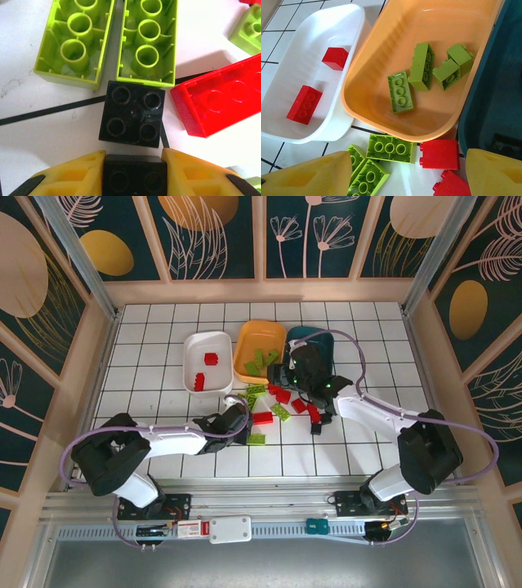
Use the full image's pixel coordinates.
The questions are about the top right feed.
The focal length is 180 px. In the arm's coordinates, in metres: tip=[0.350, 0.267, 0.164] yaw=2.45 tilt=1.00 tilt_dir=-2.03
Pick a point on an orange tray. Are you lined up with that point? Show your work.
Orange tray: pixel (394, 21)
Spot straight below the gripper: (446, 175)
Error right in the picture ≈ -0.054 m
Error up in the picture ≈ 0.234 m
Picture right, in the arm's axes = (cos(yaw), sin(yaw)) = (cos(2.45), sin(2.45)) = (-0.770, 0.638)
Picture up, in the arm's axes = (-sin(yaw), cos(yaw)) = (-0.638, -0.770)
Move = error right · picture right + error up · picture up = -0.054 · (-0.770, 0.638) + 0.234 · (-0.638, -0.770) = (-0.108, -0.215) m
Goal = tip + move = (0.350, 0.267) + (-0.108, -0.215) = (0.242, 0.052) m
Length of the move = √((-0.108)² + (-0.215)²) = 0.241 m
Lined up (within 0.02 m)? 0.241 ≥ 0.02, so no
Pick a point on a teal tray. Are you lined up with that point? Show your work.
Teal tray: pixel (495, 86)
Spot straight below the gripper: (446, 175)
Error right in the picture ≈ 0.074 m
Error up in the picture ≈ 0.104 m
Picture right, in the arm's axes = (cos(yaw), sin(yaw)) = (cos(2.45), sin(2.45)) = (-0.770, 0.638)
Picture up, in the arm's axes = (-sin(yaw), cos(yaw)) = (-0.638, -0.770)
Move = error right · picture right + error up · picture up = 0.074 · (-0.770, 0.638) + 0.104 · (-0.638, -0.770) = (-0.123, -0.033) m
Goal = tip + move = (0.350, 0.267) + (-0.123, -0.033) = (0.227, 0.234) m
Length of the move = √((-0.123)² + (-0.033)²) = 0.127 m
Lined up (within 0.02 m)? 0.127 ≥ 0.02, so no
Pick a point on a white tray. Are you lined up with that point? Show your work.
White tray: pixel (344, 116)
Spot straight below the gripper: (446, 175)
Error right in the picture ≈ -0.132 m
Error up in the picture ≈ 0.080 m
Picture right, in the arm's axes = (cos(yaw), sin(yaw)) = (cos(2.45), sin(2.45)) = (-0.770, 0.638)
Picture up, in the arm's axes = (-sin(yaw), cos(yaw)) = (-0.638, -0.770)
Move = error right · picture right + error up · picture up = -0.132 · (-0.770, 0.638) + 0.080 · (-0.638, -0.770) = (0.051, -0.146) m
Goal = tip + move = (0.350, 0.267) + (0.051, -0.146) = (0.401, 0.121) m
Length of the move = √(0.051² + (-0.146)²) = 0.155 m
Lined up (within 0.02 m)? 0.155 ≥ 0.02, so no
